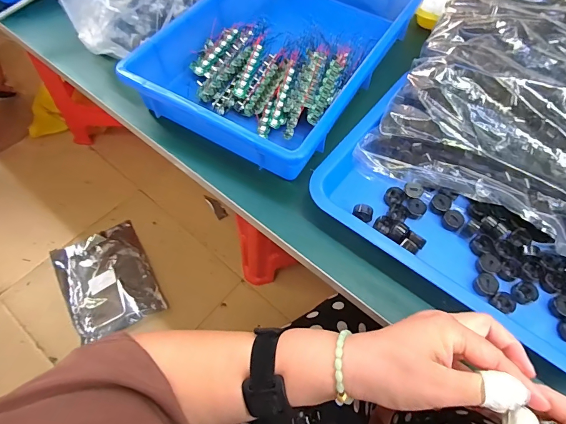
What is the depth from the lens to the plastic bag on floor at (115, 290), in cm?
109.5
